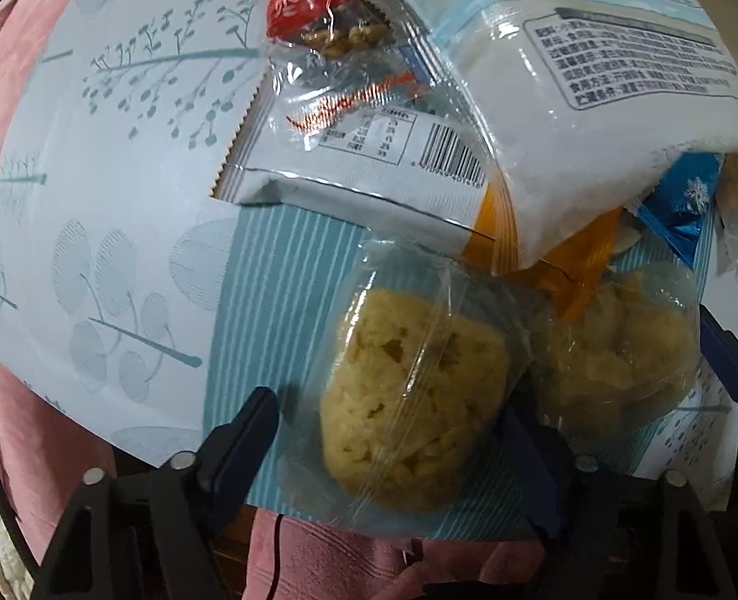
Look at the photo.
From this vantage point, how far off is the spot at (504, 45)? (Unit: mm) Approx. 63 millimeters.
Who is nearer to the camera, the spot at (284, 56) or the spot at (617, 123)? The spot at (617, 123).
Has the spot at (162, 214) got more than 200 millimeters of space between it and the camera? No.
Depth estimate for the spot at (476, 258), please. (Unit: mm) Approx. 102 millimeters.
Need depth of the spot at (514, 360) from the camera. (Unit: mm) Approx. 102 millimeters.
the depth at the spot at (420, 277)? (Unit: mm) Approx. 103 millimeters.
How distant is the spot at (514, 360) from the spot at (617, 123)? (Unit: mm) Approx. 78 millimeters.
